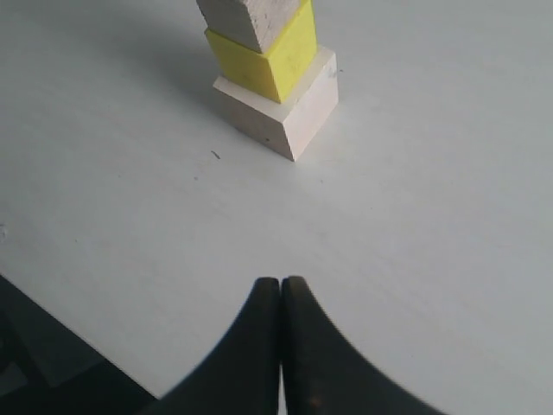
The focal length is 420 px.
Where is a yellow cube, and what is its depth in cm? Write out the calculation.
Position in the image: (270, 73)
Endpoints: (223, 72), (316, 43)
Apparent span = sqrt((316 - 223)^2 + (72 - 43)^2) = 97 px
Physical span ≈ 8.1 cm
Distance = focal length * physical span / apparent span = 420 * 8.1 / 97 = 35.1 cm
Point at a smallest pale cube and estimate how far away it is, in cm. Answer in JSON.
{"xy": [285, 125], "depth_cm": 36.0}
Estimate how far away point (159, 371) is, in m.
0.376
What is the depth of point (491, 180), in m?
0.385
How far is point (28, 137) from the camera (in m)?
0.495
